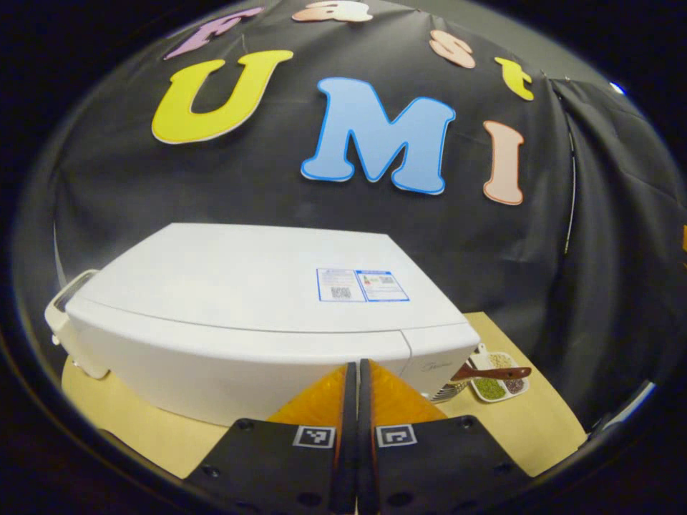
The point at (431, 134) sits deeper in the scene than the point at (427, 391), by 267 millimetres.
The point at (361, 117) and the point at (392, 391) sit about 547 millimetres from each other.
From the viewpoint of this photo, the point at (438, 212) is 546 millimetres away.
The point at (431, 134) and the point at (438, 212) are 231 millimetres apart.
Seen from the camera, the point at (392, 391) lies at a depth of 99 millimetres.
